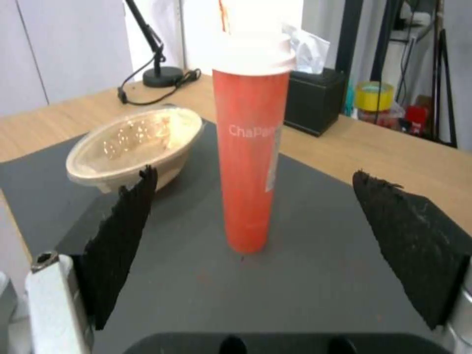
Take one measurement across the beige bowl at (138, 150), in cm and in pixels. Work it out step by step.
Actual span ≈ 18.3 cm
Edges: (66, 162), (194, 142)
Span in the image = √((194 − 66)² + (162 − 142)²) = 130 px
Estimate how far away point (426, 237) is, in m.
0.081
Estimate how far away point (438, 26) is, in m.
1.859
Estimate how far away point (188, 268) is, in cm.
30.8
